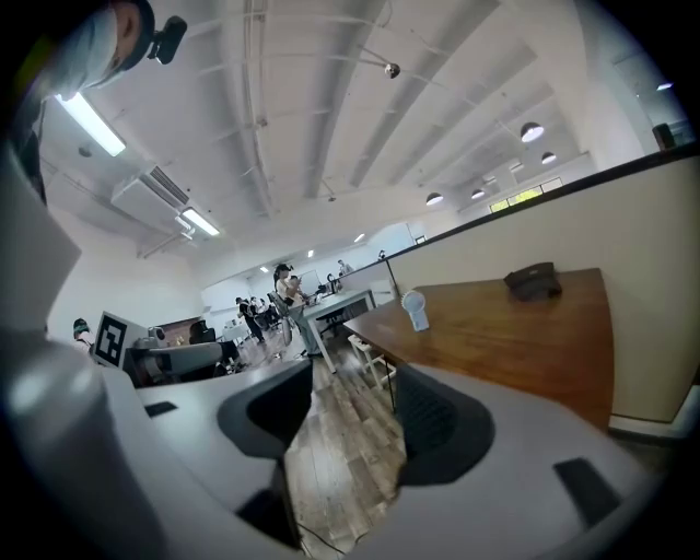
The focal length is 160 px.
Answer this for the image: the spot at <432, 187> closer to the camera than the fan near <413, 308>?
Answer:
nope
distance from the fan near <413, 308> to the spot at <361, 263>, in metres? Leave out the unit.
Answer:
5.410
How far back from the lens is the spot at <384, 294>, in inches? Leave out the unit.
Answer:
56.2
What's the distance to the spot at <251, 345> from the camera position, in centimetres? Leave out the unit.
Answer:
453.0
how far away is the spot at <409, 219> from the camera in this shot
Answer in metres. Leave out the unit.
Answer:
5.335
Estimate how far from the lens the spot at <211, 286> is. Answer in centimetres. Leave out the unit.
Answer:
386.6
